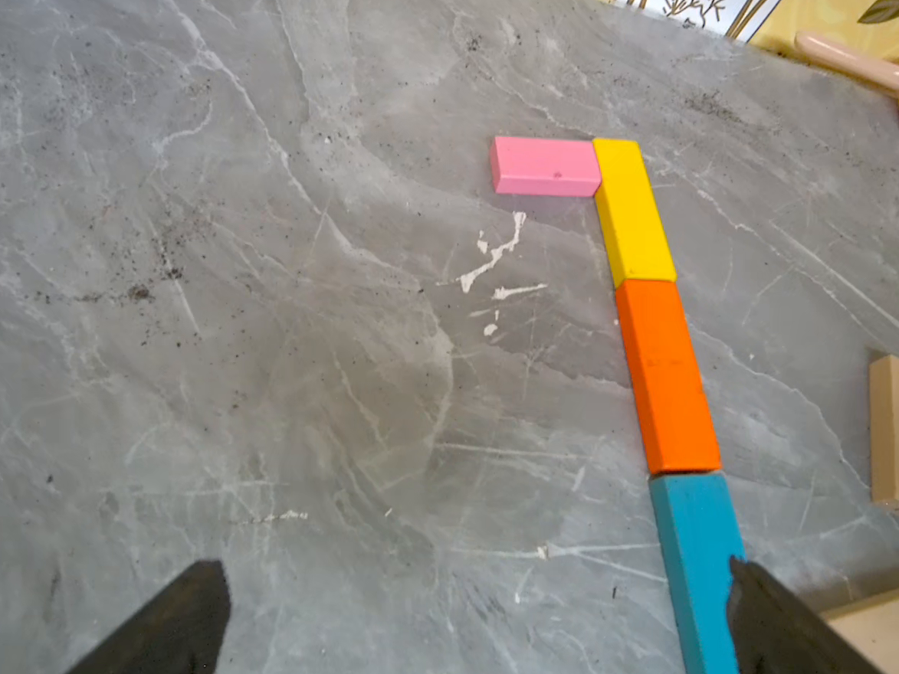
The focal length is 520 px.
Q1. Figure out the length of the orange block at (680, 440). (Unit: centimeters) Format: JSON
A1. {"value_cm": 8.9}

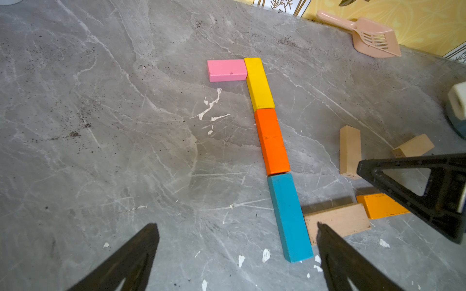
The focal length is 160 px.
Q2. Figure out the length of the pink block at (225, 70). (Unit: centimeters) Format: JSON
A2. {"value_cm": 6.1}

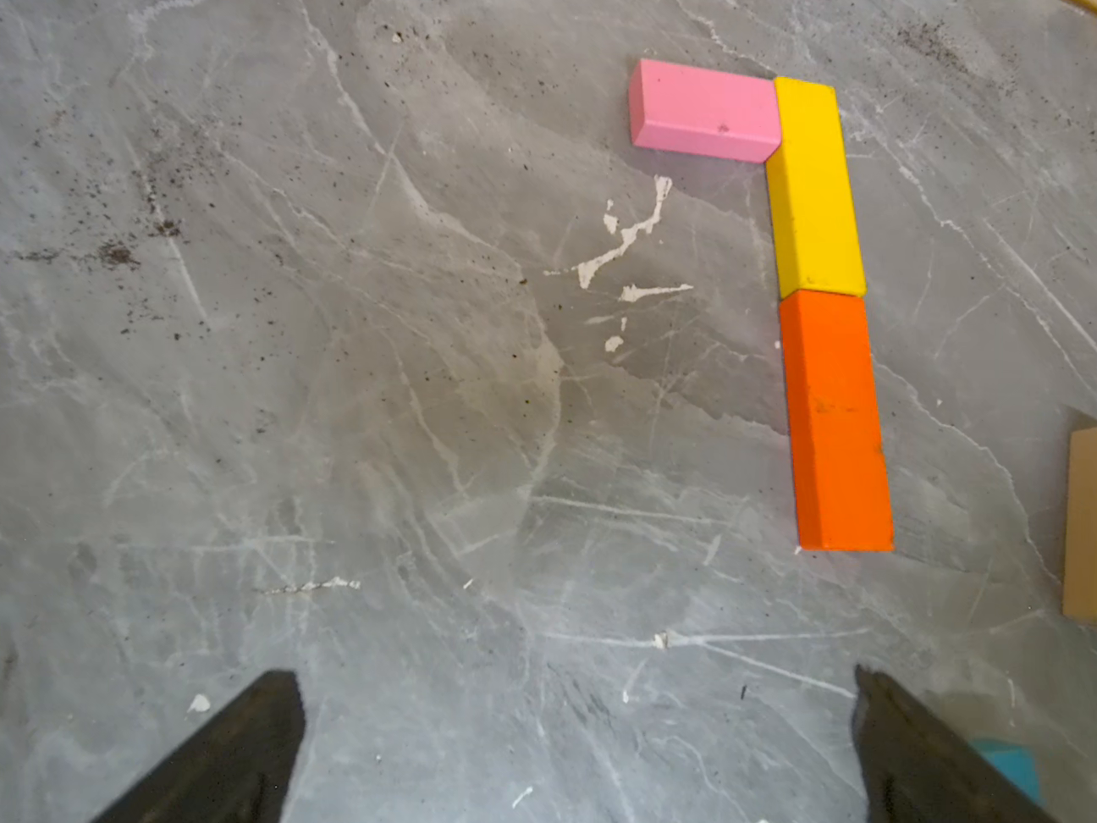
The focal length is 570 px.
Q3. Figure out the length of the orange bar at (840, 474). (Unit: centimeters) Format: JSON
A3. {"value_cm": 8.8}

